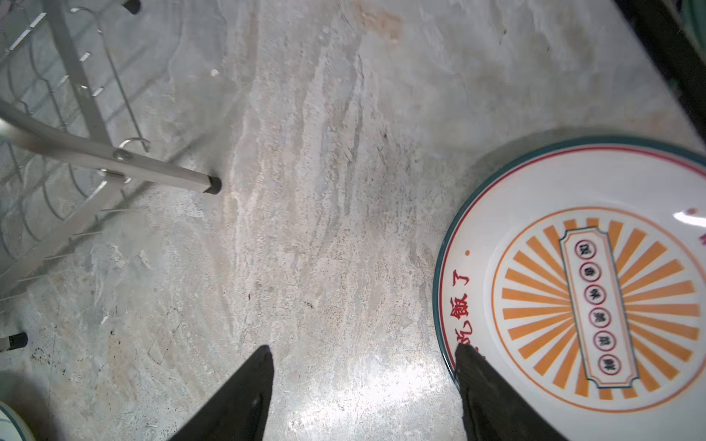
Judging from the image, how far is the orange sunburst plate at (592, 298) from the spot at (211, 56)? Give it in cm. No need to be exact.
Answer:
about 38 centimeters
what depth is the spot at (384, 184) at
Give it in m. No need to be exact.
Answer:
about 0.21 meters
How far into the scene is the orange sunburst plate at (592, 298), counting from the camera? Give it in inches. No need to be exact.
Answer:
about 7 inches
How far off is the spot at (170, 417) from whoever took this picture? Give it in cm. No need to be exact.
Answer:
about 24 centimeters
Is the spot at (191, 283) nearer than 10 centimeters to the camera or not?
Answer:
no
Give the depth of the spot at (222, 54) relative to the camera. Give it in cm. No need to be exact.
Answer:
about 25 centimeters
